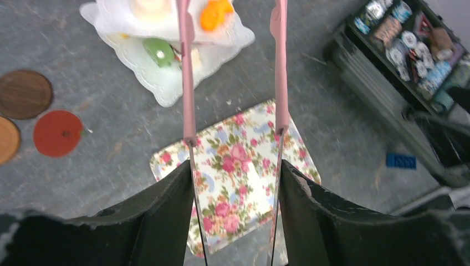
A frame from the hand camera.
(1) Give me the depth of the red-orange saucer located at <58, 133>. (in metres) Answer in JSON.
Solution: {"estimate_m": 0.427}
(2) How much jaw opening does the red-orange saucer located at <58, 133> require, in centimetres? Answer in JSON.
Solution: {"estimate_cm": 7.8}
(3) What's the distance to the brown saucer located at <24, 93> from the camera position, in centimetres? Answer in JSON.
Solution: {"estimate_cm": 41.9}
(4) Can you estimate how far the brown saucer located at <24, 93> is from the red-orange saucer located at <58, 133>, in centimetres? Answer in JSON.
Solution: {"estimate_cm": 8.8}
